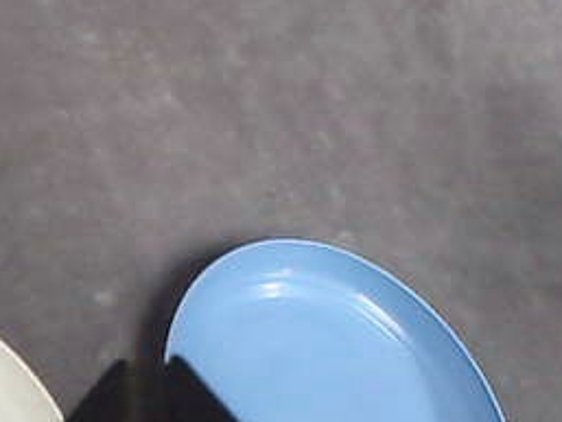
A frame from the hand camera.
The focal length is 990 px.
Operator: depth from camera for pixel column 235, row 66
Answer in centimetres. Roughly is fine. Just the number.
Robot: 64
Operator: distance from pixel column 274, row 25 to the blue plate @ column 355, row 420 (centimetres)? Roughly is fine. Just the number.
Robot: 29
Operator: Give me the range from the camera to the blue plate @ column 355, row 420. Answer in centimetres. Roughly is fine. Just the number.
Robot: 52
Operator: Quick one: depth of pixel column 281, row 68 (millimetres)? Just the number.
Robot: 663
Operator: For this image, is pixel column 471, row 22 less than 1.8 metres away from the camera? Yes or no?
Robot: Yes.
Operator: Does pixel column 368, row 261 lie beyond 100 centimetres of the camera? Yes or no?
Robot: No.
